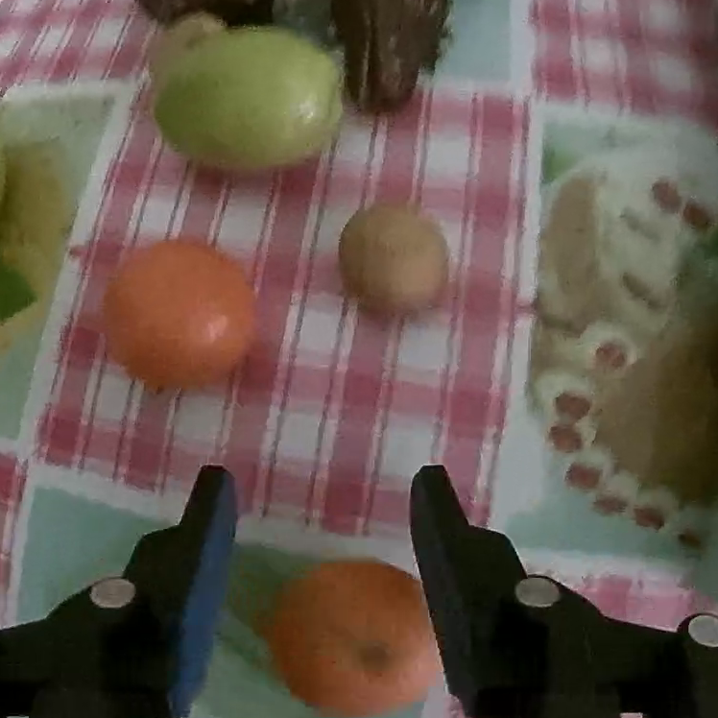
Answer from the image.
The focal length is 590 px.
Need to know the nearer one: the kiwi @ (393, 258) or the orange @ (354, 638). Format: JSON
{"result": "orange"}
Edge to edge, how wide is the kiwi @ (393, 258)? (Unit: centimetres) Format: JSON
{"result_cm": 2.4}
